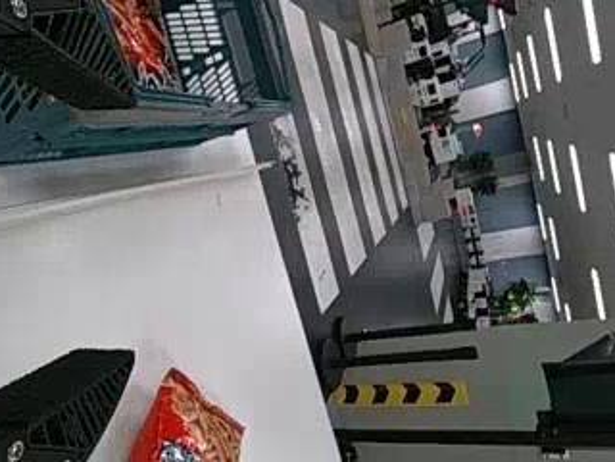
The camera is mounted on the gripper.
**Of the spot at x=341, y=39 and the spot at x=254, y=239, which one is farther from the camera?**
spot at x=341, y=39

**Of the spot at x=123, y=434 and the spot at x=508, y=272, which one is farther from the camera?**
spot at x=508, y=272

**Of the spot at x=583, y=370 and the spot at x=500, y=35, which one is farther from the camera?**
spot at x=500, y=35

